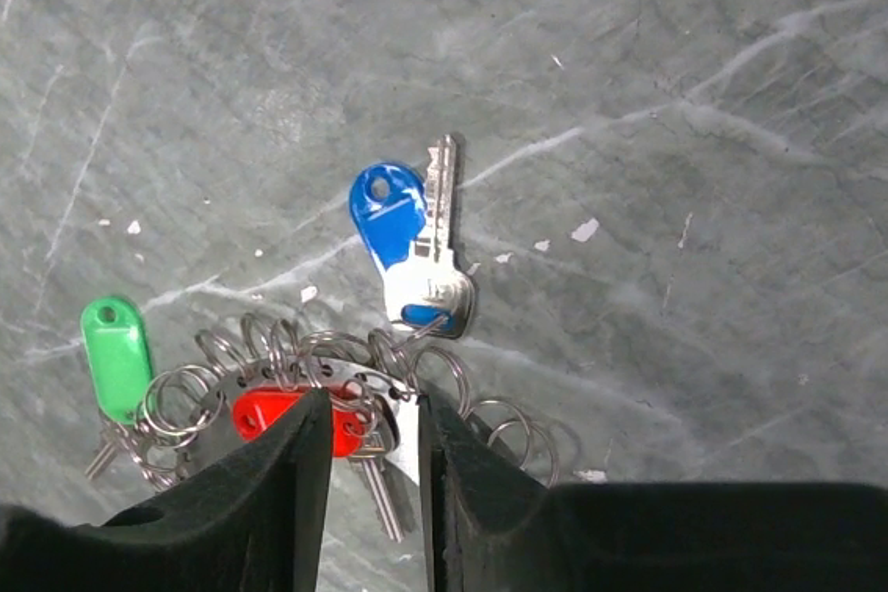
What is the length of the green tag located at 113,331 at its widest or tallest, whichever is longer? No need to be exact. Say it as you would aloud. Five centimetres.
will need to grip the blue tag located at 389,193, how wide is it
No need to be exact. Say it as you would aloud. Two centimetres.
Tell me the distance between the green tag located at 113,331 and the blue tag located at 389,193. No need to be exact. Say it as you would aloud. Twelve centimetres.
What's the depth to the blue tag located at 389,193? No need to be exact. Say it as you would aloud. Sixteen centimetres.
